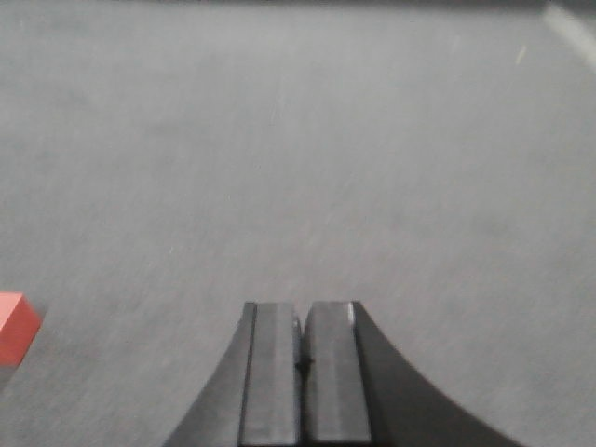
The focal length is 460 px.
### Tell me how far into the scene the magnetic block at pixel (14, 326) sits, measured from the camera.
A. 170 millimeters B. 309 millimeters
B

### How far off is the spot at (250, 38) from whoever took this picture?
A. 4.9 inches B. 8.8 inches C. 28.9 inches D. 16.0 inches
C

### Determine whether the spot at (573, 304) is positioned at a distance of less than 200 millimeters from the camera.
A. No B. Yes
A

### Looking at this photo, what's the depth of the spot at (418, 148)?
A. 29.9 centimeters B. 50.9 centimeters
B

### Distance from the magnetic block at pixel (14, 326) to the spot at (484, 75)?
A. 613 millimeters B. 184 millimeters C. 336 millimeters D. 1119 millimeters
A

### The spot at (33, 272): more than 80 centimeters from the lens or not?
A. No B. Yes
A

